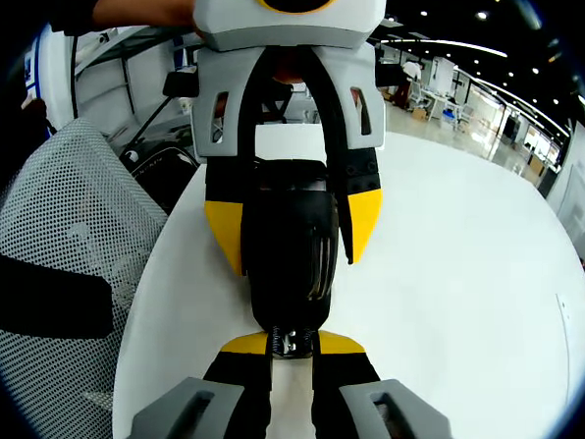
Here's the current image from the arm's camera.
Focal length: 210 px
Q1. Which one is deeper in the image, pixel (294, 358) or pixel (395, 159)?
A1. Pixel (395, 159).

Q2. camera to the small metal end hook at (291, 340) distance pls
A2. 4.3 in.

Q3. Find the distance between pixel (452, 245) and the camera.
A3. 7.0 in.

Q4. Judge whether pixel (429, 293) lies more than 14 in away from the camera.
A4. No.

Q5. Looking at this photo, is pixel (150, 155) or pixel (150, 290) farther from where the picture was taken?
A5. Pixel (150, 155).

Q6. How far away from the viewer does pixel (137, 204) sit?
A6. 7.5 in.

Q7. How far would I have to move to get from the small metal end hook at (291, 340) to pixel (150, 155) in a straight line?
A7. 33.8 in.

